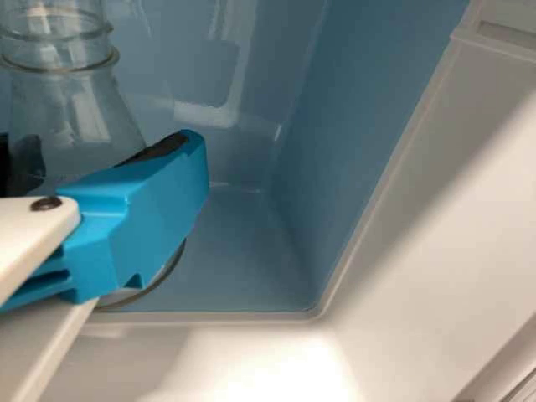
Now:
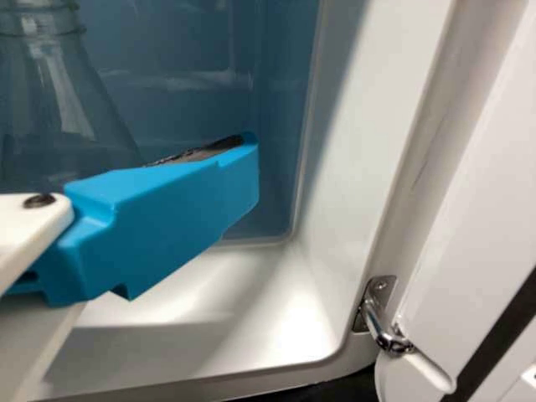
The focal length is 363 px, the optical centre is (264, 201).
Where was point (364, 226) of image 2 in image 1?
[461, 352]
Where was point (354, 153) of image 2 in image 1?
[453, 272]
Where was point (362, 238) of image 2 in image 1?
[454, 362]
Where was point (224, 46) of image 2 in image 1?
[257, 99]
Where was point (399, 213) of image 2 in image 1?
[510, 351]
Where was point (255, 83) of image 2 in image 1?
[279, 139]
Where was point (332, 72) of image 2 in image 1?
[423, 179]
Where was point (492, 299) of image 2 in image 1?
out of view
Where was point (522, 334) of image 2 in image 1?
out of view
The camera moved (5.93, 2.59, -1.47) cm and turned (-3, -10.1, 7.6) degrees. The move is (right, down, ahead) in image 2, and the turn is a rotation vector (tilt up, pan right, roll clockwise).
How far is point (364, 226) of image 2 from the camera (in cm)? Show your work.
Match in image 1: (461, 352)
Lens distortion: small
Without the rotation = (461, 352) rotated by (3, 10.1, -7.6) degrees = (568, 313)
Disparity in x = 568 - 364 = 204 px
Pixels from centre = 568 - 264 = 304 px
Depth = (focal length × move right - pixels from centre × move ahead) / disparity = (363 × 5.93 - 304 × (-1.47)) / 204 = (2152.59 - (-446.88)) / 204 = 2599.47 / 204 = 12.7 cm
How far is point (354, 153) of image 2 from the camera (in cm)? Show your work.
Match in image 1: (453, 272)
Lens distortion: small
Without the rotation = (453, 272) rotated by (3, 10.1, -7.6) degrees = (549, 227)
Disparity in x = 549 - 354 = 195 px
Pixels from centre = 549 - 264 = 285 px
Depth = (focal length × move right - pixels from centre × move ahead) / disparity = (363 × 5.93 - 285 × (-1.47)) / 195 = (2152.59 - (-418.95)) / 195 = 2571.54 / 195 = 13.2 cm
